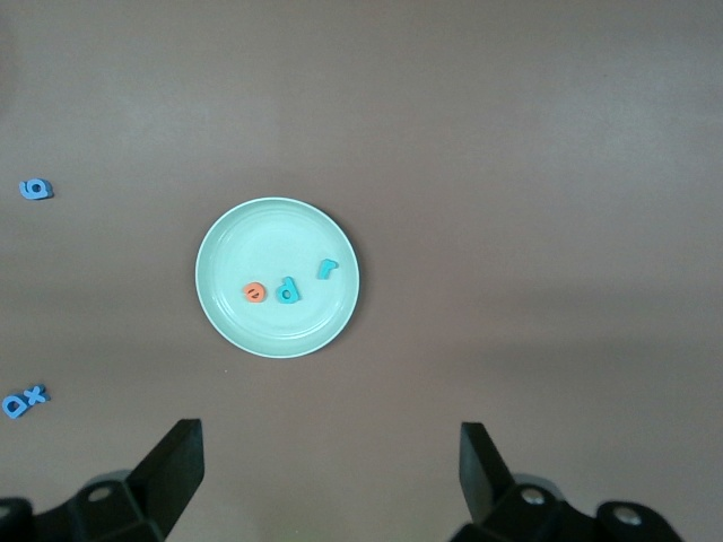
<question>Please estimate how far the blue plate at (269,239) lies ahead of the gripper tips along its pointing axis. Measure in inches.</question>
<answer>Roughly 15.1in.</answer>
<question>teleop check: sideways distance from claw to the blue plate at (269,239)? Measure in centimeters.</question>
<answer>Left 10.2cm.</answer>
